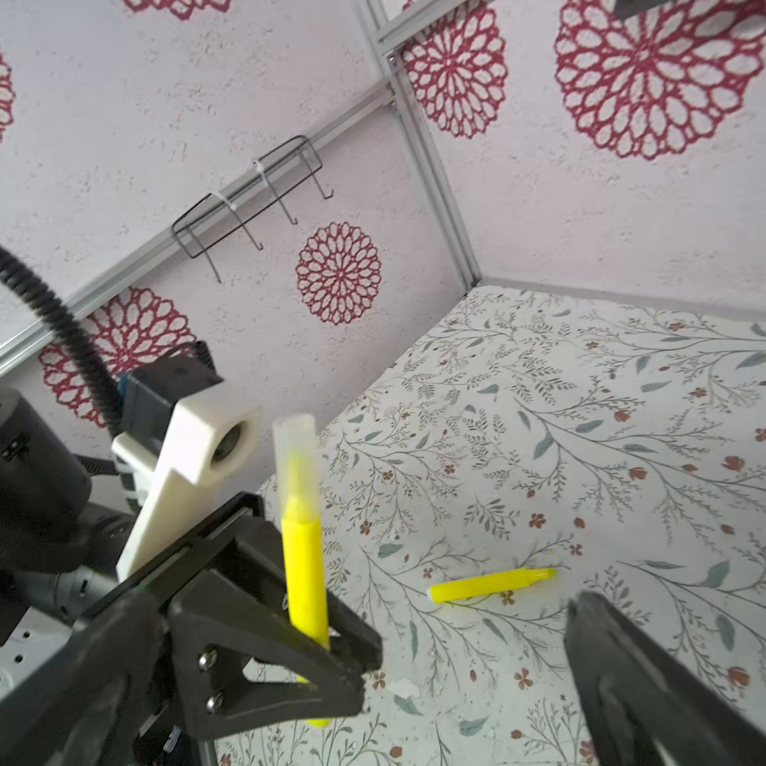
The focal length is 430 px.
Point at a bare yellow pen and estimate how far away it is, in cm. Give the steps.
Location: (519, 578)
Endpoints: (429, 595), (555, 572)
Size in pixels = sqrt((555 - 429)^2 + (595 - 572)^2) = 128 px
True size ≈ 12.1 cm
Depth = focal length * true size / size in pixels = 430 * 12.1 / 128 = 40.6 cm
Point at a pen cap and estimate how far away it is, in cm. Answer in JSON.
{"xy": [293, 488], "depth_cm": 14.9}
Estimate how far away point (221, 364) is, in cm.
72.3
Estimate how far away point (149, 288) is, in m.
0.64
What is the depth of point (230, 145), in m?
0.65
